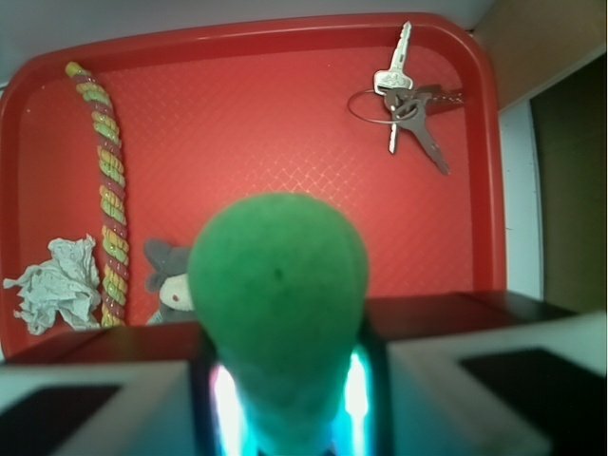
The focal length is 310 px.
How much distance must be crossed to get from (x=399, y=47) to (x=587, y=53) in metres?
0.126

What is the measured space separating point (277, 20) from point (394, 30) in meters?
0.088

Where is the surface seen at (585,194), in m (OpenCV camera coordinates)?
(0.202, -0.026, 0.194)

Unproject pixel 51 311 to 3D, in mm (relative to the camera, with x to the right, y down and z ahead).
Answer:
(-187, 62, 234)

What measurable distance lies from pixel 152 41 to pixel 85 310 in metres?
0.216

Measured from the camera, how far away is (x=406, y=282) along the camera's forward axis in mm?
237

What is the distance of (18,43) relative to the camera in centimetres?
23.0

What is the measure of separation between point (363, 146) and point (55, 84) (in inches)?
10.68

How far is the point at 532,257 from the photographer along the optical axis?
235 mm

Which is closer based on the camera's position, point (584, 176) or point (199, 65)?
point (584, 176)

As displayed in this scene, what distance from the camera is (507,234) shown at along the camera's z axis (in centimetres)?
23.6

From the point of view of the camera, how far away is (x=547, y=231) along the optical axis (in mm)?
231

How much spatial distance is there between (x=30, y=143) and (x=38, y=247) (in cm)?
9.2

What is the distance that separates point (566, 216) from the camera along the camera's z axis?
0.697 feet

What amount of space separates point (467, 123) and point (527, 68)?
0.056 metres

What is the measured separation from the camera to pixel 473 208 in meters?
0.233

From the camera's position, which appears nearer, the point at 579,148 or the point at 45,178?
the point at 579,148

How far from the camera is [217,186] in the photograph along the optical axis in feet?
0.808

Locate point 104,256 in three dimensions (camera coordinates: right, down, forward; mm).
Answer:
(-144, 18, 240)

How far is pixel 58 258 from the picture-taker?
0.231 metres

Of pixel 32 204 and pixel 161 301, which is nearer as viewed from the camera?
pixel 161 301
